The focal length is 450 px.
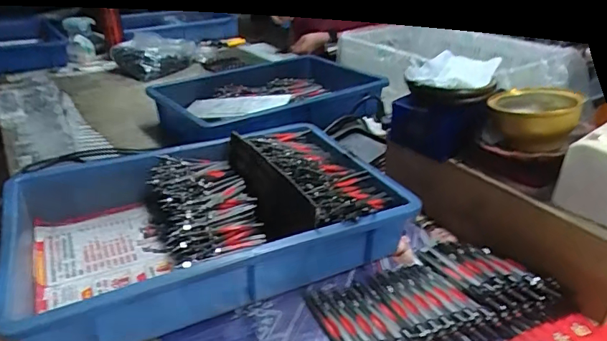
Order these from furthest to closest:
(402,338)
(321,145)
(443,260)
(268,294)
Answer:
(321,145) → (443,260) → (268,294) → (402,338)

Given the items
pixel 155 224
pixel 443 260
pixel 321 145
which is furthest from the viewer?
pixel 321 145

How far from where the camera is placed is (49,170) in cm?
77.2

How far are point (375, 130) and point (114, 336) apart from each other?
0.632 metres

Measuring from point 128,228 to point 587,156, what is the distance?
55.1 centimetres

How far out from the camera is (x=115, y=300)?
1.278 feet

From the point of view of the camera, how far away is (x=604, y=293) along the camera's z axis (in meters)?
0.460

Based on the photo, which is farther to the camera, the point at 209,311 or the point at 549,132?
the point at 549,132

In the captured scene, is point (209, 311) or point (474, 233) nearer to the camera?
point (209, 311)

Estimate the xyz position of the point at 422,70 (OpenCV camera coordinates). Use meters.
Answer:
(0.167, -0.140, 0.637)

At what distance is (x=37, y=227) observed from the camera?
607mm

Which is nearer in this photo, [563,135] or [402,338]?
[402,338]

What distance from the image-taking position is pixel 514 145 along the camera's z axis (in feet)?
1.788

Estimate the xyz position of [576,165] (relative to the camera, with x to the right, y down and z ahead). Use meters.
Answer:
(0.279, -0.005, 0.463)

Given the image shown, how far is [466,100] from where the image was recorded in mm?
583

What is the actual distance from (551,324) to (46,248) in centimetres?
59.3

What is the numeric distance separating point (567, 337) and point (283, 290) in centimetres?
29.7

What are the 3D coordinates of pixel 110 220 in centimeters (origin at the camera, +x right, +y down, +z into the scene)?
(-26.5, 6.9, 62.5)

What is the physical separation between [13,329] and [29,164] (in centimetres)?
53.4

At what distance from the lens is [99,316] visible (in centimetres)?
38.3

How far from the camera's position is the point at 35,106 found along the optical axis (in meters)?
1.134

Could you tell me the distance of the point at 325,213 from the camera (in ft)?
1.671

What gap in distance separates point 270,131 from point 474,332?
1.436 feet
